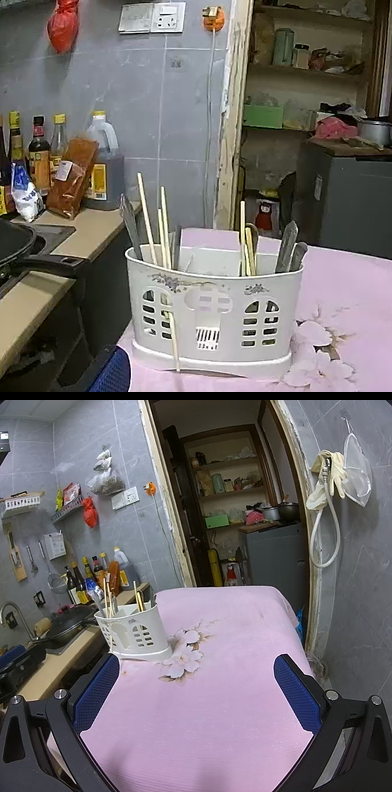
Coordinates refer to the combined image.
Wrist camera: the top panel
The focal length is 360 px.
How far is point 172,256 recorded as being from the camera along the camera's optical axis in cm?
40.3

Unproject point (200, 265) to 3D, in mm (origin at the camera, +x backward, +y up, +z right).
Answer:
(-410, -80, 5)

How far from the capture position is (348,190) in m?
1.26

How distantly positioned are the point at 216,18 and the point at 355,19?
151.5 centimetres

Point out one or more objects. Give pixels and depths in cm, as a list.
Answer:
- white perforated plastic utensil caddy [215,312]: 34.3 cm

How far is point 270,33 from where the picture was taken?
202.5cm

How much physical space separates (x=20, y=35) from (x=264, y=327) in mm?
1057

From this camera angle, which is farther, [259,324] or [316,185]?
[316,185]

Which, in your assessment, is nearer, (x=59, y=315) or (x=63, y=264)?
(x=63, y=264)

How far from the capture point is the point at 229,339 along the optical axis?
348mm

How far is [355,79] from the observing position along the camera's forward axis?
6.630 feet

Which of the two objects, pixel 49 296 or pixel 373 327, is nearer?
pixel 373 327

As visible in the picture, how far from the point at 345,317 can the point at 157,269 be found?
295 millimetres

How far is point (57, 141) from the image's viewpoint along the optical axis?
95.7cm

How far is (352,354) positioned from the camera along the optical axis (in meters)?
0.39

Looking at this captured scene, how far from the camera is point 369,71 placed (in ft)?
6.36

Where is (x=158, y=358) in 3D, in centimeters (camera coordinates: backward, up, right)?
(-36.9, -17.7, -4.6)

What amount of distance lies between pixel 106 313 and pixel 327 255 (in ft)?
2.47
